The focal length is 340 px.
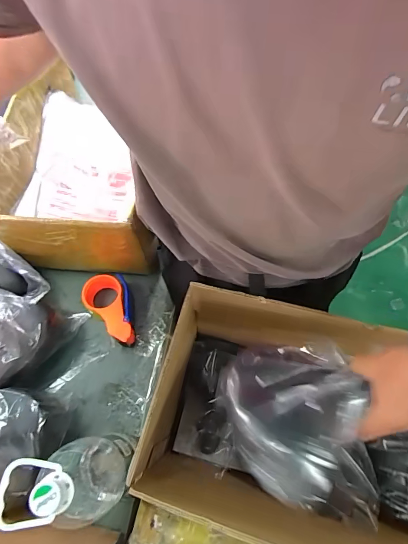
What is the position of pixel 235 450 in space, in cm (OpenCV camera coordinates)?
(6.3, 35.9, 69.3)

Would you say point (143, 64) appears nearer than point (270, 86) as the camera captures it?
No

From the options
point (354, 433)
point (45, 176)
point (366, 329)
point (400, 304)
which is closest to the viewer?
point (354, 433)

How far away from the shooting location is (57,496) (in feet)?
1.176

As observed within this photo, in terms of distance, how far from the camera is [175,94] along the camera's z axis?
9.21 inches

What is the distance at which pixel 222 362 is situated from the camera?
0.809m

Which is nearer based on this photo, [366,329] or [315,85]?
[315,85]

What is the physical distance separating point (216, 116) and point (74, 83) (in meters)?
0.743

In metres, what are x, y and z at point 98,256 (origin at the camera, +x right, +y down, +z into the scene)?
(-0.216, -0.031, 0.703)

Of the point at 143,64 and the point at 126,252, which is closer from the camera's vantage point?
the point at 143,64

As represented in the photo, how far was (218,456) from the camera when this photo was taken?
2.277 feet

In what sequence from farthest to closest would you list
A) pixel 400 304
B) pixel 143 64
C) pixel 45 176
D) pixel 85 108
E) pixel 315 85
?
pixel 400 304 > pixel 85 108 > pixel 45 176 > pixel 143 64 > pixel 315 85

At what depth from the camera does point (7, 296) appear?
656mm

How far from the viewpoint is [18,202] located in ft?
2.389

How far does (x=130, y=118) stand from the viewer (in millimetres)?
281

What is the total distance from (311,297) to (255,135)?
1.914ft

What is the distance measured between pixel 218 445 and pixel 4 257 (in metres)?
0.560

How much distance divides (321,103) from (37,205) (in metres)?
0.691

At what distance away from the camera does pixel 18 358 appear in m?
0.630

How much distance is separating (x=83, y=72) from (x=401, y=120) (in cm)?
22.3

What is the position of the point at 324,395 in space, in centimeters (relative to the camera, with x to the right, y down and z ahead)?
(15.4, 15.9, 44.2)

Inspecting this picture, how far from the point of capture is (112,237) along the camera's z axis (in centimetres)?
64.2
